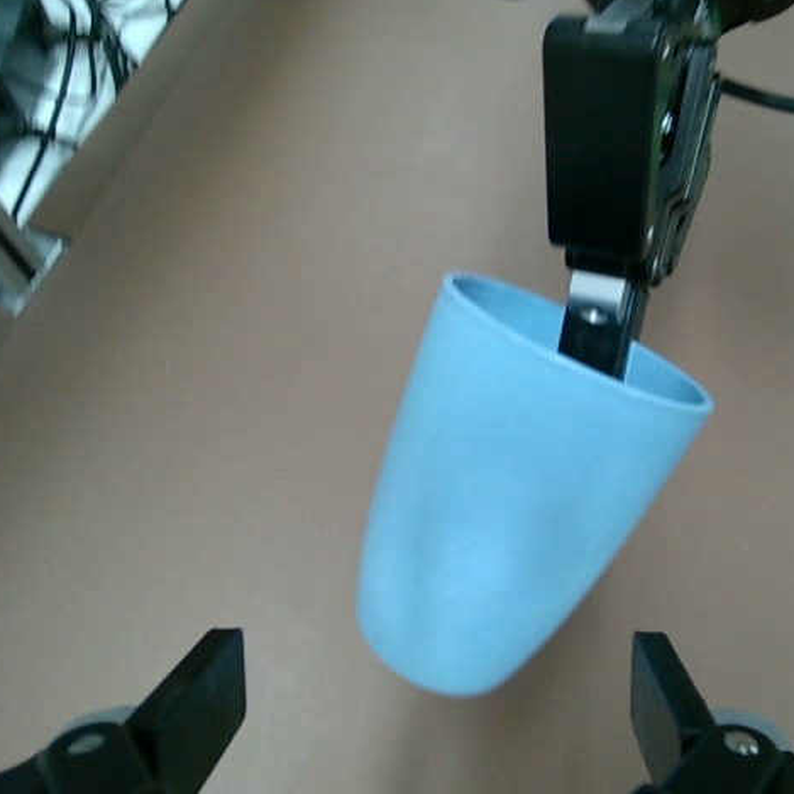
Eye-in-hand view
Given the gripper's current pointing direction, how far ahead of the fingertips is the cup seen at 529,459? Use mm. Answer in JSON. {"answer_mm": 54}
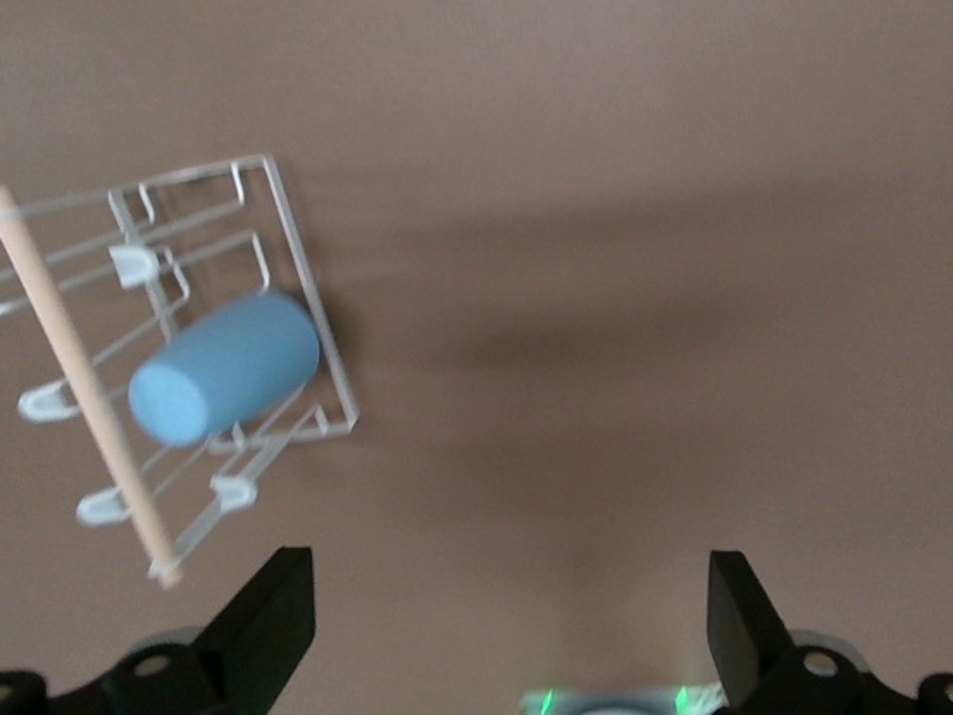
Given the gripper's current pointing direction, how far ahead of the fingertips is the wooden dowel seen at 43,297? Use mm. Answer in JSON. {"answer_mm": 192}
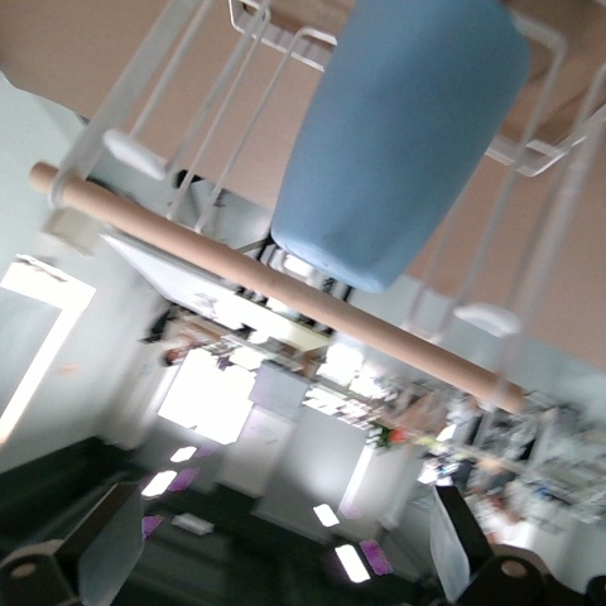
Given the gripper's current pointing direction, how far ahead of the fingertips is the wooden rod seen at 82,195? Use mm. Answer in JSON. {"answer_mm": 56}
